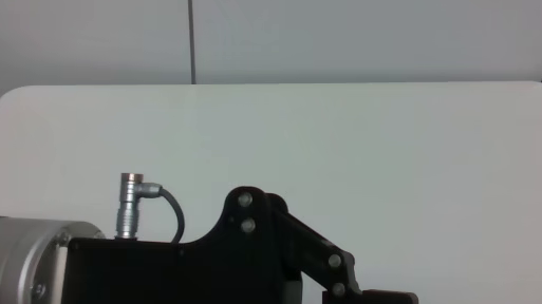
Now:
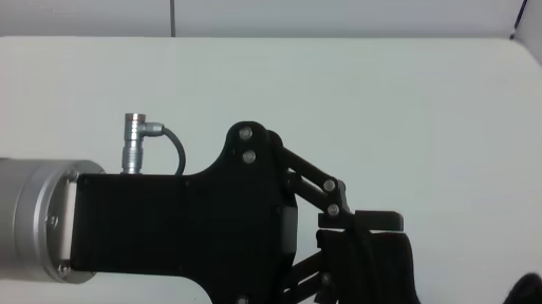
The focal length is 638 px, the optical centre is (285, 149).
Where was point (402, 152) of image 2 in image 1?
[428, 202]
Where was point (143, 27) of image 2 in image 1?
[162, 75]
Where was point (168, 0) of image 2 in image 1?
[187, 47]
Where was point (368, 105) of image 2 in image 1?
[392, 151]
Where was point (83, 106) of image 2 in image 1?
[98, 155]
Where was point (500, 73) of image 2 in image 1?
[532, 117]
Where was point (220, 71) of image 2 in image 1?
[238, 118]
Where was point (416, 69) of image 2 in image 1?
[443, 113]
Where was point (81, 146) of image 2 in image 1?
[93, 197]
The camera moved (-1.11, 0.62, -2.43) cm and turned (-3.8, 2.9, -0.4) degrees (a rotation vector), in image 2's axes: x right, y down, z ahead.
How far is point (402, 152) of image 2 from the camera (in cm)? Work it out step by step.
Same point in image 1: (428, 202)
Lens distortion: small
Without the rotation = (428, 202) rotated by (3.8, -2.9, 0.4) degrees = (394, 160)
Parallax in x = 394 - 402 = -8 px, too small to triangulate
Estimated depth ~ 57.1 cm
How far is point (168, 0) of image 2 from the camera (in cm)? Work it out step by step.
Same point in image 1: (187, 47)
Lens distortion: small
Without the rotation = (187, 47) rotated by (3.8, -2.9, 0.4) degrees = (153, 1)
Parallax in x = 153 - 168 = -15 px
Pixels from centre = 153 - 285 = -132 px
Depth = (focal length * move right - pixels from centre * move ahead) / parallax = (638 * (-1.11) - (-132) * (-2.43)) / (-15) = (-708.18 - 320.76) / (-15) = -1028.94 / (-15) = 68.6 cm
